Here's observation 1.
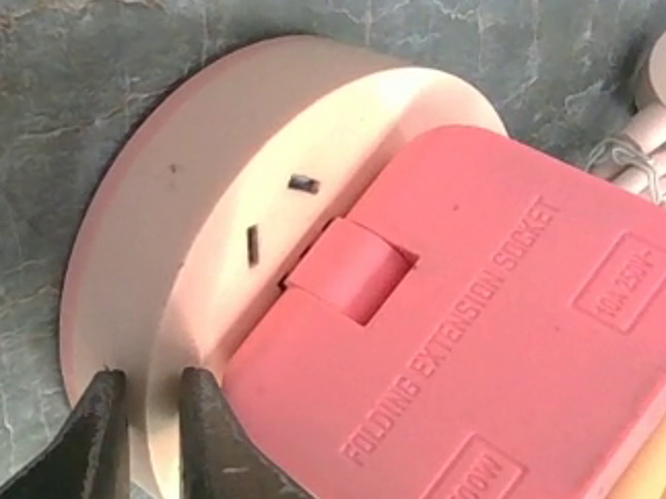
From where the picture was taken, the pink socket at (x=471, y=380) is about 13.9 cm away.
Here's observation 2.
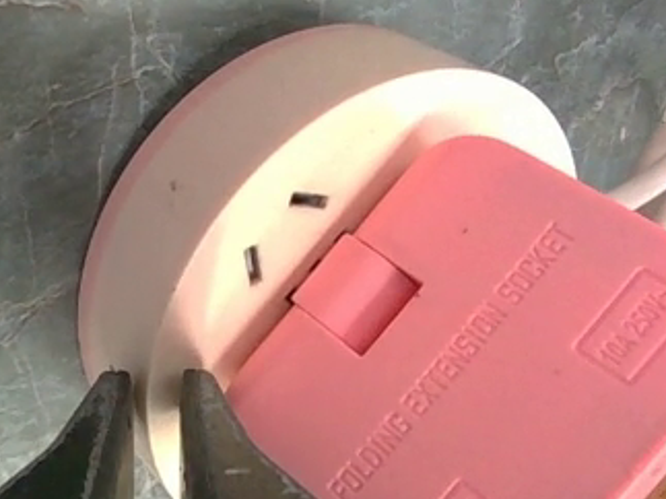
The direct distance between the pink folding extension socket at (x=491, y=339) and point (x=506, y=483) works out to 2.2 cm.
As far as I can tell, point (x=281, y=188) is 14.3 cm from the camera.
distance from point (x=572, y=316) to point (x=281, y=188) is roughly 4.7 cm
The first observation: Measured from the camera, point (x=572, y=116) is 27.9 cm away.
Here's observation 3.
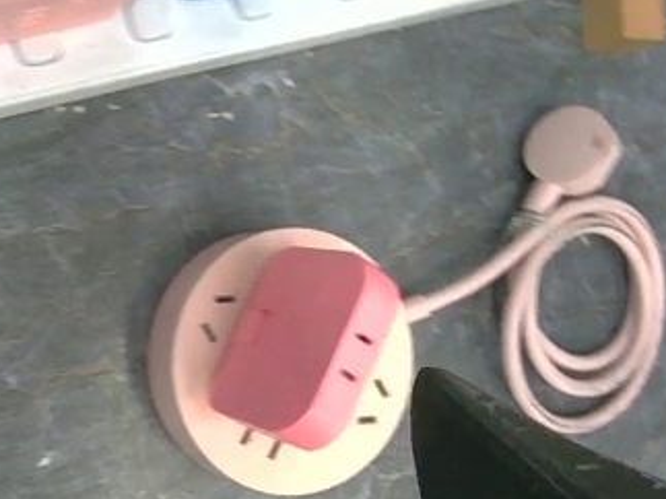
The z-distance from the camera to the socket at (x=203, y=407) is 31.6 cm.
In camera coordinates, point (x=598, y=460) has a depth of 10.9 cm.
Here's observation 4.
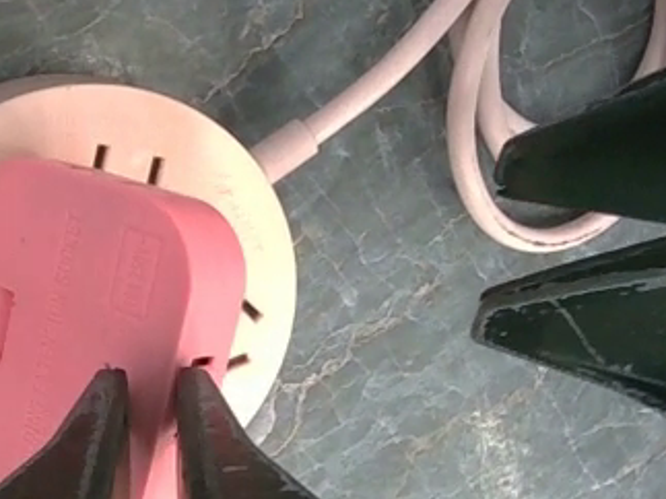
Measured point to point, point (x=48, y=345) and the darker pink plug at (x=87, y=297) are 1.3 cm apart.
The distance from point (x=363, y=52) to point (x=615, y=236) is 11.1 cm.
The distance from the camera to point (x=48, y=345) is 15.5 cm.
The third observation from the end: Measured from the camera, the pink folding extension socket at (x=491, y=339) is 14.0 cm away.
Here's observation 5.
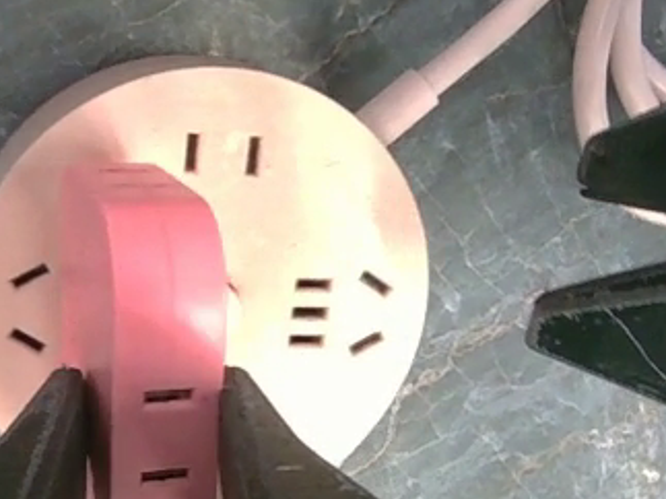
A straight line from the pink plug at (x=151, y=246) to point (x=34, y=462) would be 3.9 cm long.
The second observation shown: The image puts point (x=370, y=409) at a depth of 14.0 cm.
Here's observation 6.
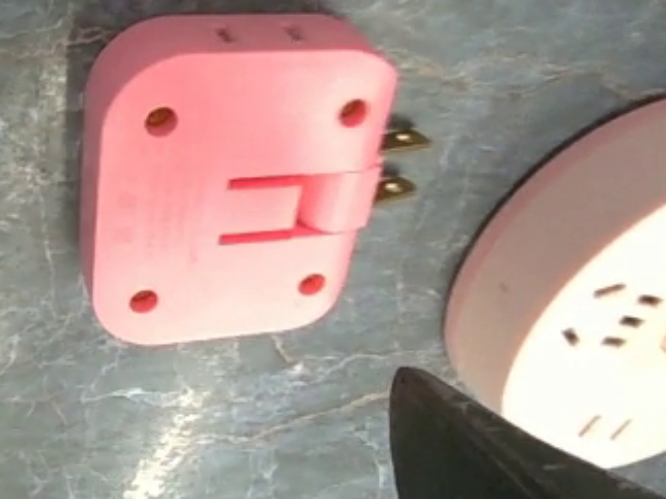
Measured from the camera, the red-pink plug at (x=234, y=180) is 16.4 cm away.
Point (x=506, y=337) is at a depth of 21.4 cm.
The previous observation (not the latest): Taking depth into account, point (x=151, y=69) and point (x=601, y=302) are 9.2 cm apart.
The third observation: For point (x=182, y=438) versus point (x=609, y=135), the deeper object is point (x=609, y=135).
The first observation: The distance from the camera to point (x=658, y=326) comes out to 13.8 cm.
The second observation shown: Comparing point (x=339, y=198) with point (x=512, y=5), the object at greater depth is point (x=512, y=5).
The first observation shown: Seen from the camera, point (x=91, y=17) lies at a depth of 14.1 cm.
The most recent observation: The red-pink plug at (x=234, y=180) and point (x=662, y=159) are 9.5 cm apart.
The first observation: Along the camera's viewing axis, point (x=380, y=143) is 16.0 cm out.
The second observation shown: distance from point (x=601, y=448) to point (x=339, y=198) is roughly 5.5 cm
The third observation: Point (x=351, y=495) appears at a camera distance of 37.9 cm.
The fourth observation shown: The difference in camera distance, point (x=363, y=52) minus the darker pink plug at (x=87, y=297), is 9.2 cm.
